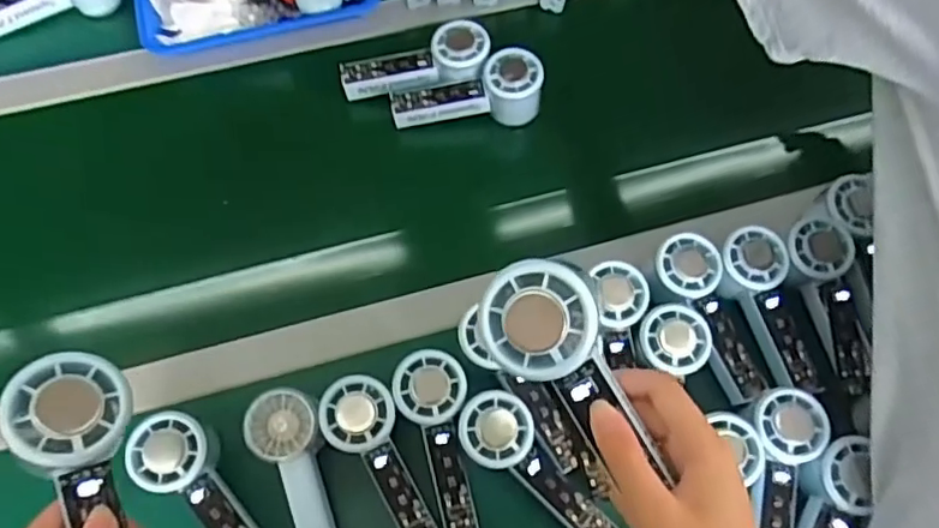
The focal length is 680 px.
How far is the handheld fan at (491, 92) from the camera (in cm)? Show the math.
Edges: (389, 93), (542, 92)
Physical span ~ 15.2 cm
Span in the image = sqrt((542 - 389)**2 + (93 - 92)**2) = 153 px
Distance from the camera = focal length * physical span / span in the image = 680 * 15.2 / 153 = 67.6 cm
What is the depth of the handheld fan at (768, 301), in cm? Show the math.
Edges: (742, 227), (787, 386)
Physical span ~ 14.4 cm
Span in the image = sqrt((787 - 742)**2 + (386 - 227)**2) = 165 px
Distance from the camera = focal length * physical span / span in the image = 680 * 14.4 / 165 = 59.3 cm
